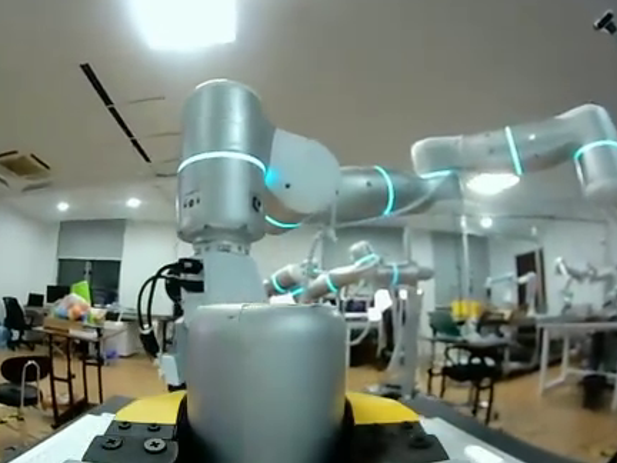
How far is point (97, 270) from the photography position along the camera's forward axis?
420.7 cm

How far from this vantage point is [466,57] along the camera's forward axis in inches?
69.91

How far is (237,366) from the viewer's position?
68 millimetres

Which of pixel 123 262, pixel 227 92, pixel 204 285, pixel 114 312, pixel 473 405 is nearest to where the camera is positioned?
pixel 204 285

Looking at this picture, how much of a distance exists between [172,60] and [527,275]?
223.09 inches

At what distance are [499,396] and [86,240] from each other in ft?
20.996

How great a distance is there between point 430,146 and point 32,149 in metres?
3.873

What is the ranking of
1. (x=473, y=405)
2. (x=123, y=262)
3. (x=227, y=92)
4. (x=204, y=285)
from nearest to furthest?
(x=204, y=285) < (x=227, y=92) < (x=473, y=405) < (x=123, y=262)

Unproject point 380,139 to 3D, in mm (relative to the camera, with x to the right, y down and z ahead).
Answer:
(770, -975, 3035)

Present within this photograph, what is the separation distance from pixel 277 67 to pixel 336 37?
51.8 centimetres

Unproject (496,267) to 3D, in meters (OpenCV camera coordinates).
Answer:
(3.382, 0.541, 4.642)

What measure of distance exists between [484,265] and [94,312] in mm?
5442

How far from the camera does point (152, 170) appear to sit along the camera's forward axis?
3404 mm

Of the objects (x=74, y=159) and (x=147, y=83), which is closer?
(x=147, y=83)

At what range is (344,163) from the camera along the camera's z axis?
3585 mm

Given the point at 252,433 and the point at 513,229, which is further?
the point at 513,229

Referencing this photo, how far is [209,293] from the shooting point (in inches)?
10.34

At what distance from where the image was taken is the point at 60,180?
3.164 m

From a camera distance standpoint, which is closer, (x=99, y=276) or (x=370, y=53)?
(x=370, y=53)

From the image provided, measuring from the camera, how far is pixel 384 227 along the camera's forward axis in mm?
5402

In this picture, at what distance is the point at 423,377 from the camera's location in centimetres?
275.5

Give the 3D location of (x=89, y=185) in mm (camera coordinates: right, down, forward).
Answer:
(-3081, -764, 3472)

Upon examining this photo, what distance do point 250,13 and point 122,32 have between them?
34.00 inches
